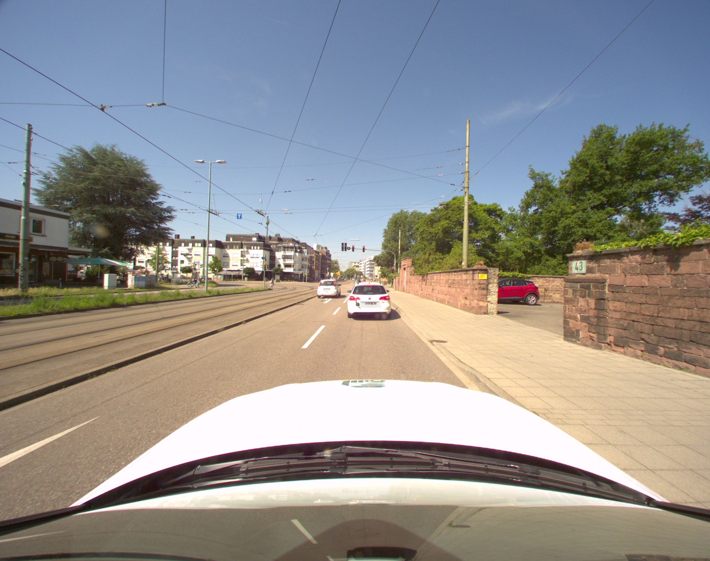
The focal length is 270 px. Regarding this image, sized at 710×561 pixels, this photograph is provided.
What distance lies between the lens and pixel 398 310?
12684mm

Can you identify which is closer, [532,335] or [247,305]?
[532,335]

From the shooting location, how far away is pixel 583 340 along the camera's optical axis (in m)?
5.93

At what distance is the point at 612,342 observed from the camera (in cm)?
534

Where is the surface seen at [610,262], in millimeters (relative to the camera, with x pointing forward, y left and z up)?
(5362, -5055, 320)

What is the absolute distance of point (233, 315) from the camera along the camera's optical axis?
35.9 ft

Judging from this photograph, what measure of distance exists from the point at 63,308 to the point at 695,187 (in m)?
39.4

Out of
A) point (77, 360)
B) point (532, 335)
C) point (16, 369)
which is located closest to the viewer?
point (16, 369)

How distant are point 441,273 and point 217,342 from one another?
12.8m

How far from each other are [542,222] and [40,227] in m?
48.5

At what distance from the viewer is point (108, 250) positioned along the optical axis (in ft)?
119

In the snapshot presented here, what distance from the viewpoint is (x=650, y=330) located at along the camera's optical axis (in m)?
4.60

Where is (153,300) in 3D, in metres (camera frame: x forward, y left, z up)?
(14.26, 11.07, -1.15)

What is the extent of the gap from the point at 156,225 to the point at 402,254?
38232 millimetres

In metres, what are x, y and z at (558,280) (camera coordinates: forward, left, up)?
(6.68, -4.98, -0.04)

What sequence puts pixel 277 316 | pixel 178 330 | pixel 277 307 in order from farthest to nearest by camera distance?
pixel 277 307 → pixel 277 316 → pixel 178 330

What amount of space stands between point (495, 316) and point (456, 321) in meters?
2.22

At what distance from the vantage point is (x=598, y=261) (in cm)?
565

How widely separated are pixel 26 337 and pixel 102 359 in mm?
3527

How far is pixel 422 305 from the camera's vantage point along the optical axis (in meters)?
14.6

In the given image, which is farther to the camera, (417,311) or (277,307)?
(277,307)

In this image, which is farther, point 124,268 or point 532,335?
point 124,268

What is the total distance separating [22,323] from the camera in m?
8.14
